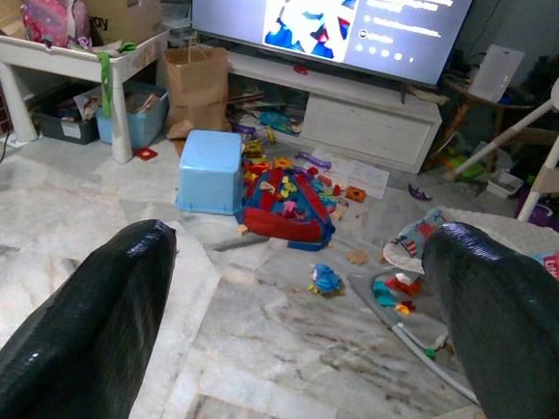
Of the two, the spot at (143, 209) and the spot at (183, 357), which one is farther back? the spot at (143, 209)
Give me the depth of the spot at (138, 383). Answer in mm. approx. 81 millimeters
Please verify whether the lens is less than 700 millimeters from the spot at (345, 271). Write 1 for yes and 0 for no. 0
camera to the spot at (365, 310) distance pls
Answer in mm. approx. 1132 millimeters
Which object, the spot at (161, 406) or the spot at (115, 321), has more distance to the camera? the spot at (161, 406)
What is the true 3D distance from the spot at (115, 321) to the spot at (161, 406), in mm? approx. 908 millimeters
